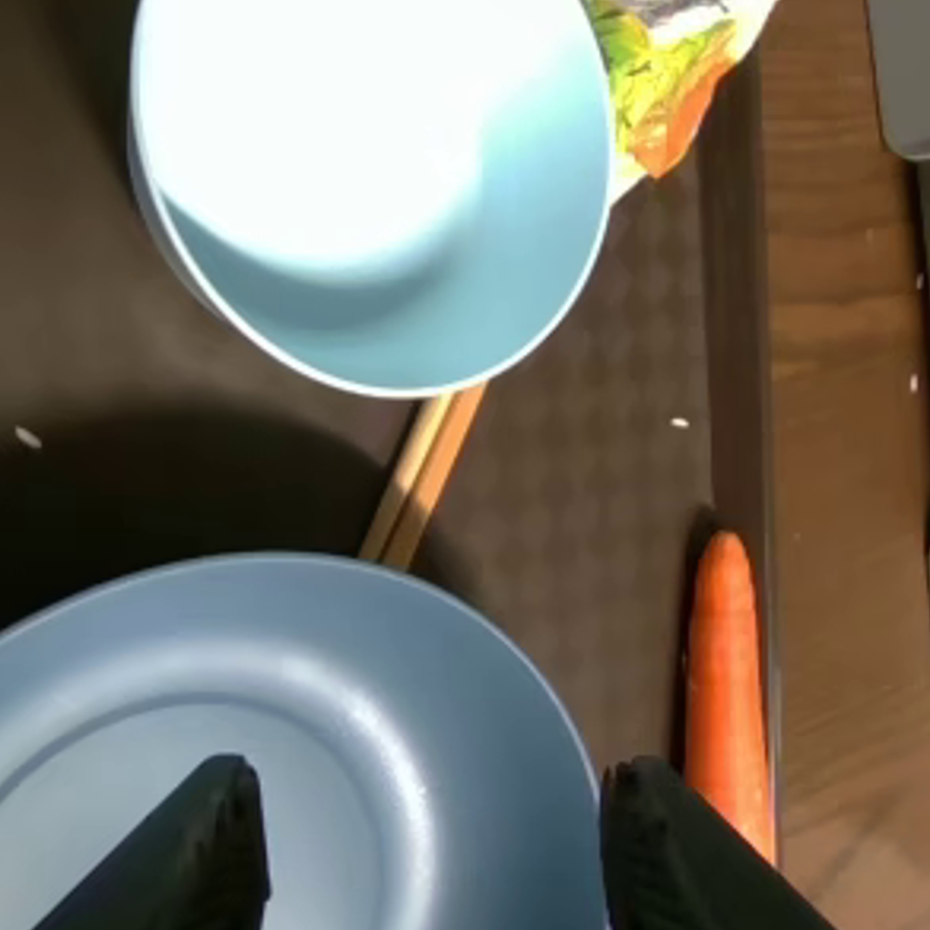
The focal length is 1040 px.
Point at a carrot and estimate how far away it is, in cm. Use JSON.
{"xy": [725, 649], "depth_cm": 33.2}
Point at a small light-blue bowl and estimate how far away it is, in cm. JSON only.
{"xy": [372, 115], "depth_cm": 26.9}
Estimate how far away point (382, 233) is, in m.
0.271
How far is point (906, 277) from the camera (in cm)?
40.6
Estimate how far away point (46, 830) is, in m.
0.238
